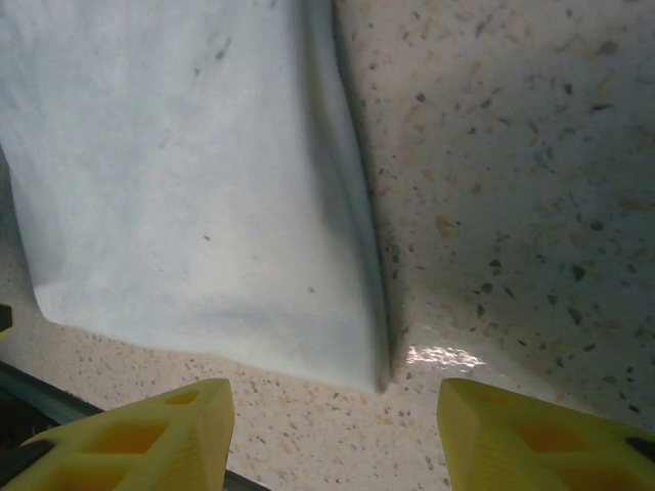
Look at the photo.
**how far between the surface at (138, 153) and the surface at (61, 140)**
83 mm

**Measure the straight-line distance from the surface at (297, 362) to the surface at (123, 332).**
111 mm

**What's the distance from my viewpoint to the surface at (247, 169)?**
132 mm

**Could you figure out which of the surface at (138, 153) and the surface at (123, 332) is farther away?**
the surface at (123, 332)

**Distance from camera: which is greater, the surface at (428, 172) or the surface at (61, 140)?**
the surface at (61, 140)

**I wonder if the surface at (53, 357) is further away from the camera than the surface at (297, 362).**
yep

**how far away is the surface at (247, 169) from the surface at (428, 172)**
59 mm

